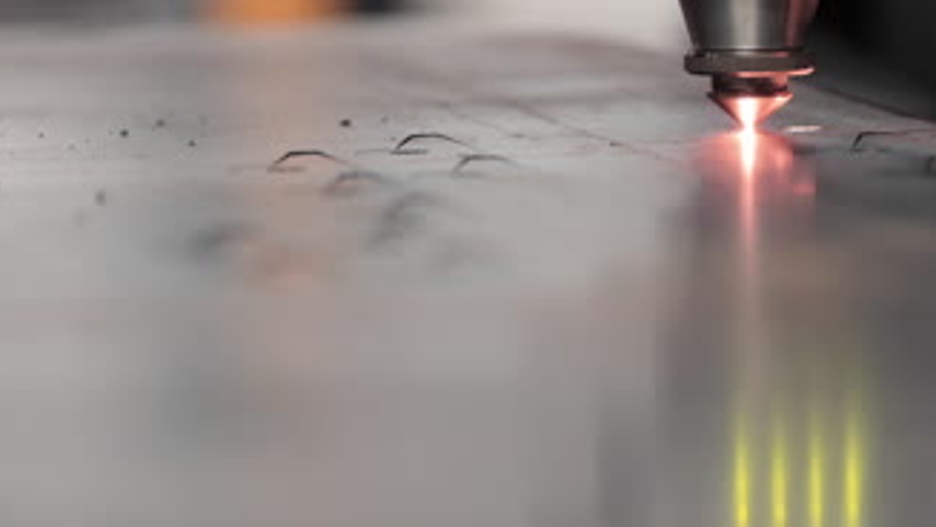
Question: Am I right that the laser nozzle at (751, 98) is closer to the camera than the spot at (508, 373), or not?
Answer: No.

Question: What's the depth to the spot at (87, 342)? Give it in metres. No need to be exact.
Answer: 0.95

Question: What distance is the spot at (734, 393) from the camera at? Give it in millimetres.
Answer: 903

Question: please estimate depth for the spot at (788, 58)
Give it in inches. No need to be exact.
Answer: 47

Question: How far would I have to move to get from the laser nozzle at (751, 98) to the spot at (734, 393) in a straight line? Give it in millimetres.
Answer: 338

